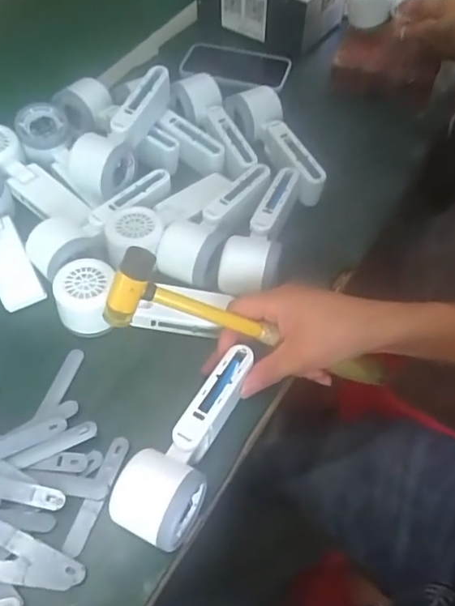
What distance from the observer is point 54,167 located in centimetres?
57.5

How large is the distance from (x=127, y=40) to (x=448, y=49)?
795 mm

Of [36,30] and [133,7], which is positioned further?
[133,7]

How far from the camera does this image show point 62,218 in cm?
50.7

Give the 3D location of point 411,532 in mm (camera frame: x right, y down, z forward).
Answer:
(187, 234, 519)

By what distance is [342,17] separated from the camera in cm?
78.2

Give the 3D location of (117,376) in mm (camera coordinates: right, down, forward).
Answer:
(-101, 67, 467)

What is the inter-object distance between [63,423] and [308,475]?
332 mm

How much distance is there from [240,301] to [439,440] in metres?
0.329

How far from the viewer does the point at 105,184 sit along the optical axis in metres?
0.520

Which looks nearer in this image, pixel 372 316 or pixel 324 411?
pixel 372 316

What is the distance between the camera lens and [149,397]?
46.0cm

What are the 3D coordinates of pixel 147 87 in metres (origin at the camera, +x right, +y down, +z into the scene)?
(-0.087, -0.233, 0.563)

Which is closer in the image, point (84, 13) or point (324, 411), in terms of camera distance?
point (324, 411)

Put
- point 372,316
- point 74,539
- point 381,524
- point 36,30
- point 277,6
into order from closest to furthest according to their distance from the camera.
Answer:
point 74,539, point 372,316, point 381,524, point 277,6, point 36,30

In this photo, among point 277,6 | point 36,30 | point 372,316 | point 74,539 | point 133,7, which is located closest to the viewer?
point 74,539

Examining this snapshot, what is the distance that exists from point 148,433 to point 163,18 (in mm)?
1159

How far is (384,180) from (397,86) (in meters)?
0.144

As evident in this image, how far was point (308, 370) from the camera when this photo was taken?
1.397 feet

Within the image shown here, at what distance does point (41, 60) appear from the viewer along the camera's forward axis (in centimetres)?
103.0

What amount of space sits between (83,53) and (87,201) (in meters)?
0.720

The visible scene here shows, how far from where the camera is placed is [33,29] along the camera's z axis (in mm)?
940

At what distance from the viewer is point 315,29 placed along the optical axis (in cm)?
71.7
